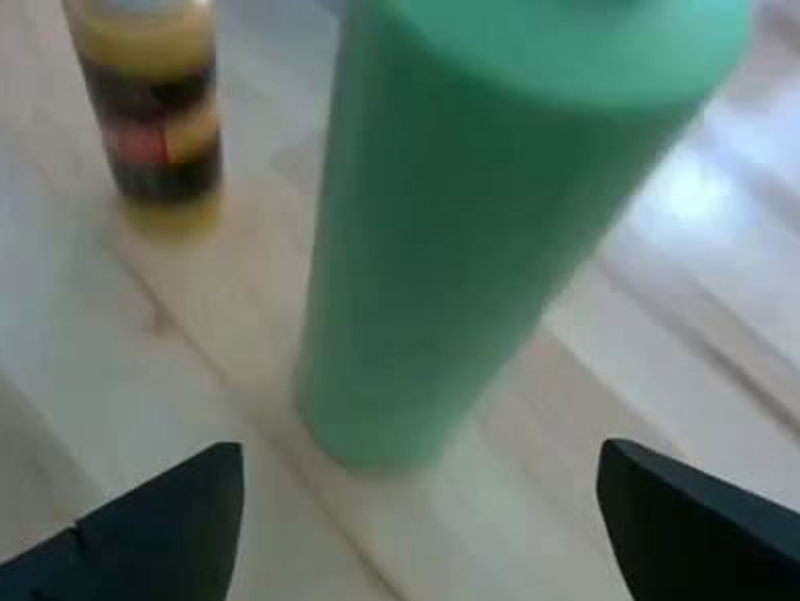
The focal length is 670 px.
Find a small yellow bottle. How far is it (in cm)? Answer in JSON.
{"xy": [145, 39], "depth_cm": 14.7}
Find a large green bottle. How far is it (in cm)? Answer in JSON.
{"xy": [516, 102], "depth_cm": 6.9}
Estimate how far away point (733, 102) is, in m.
0.281
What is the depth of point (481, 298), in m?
0.104
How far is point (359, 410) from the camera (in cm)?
15.3
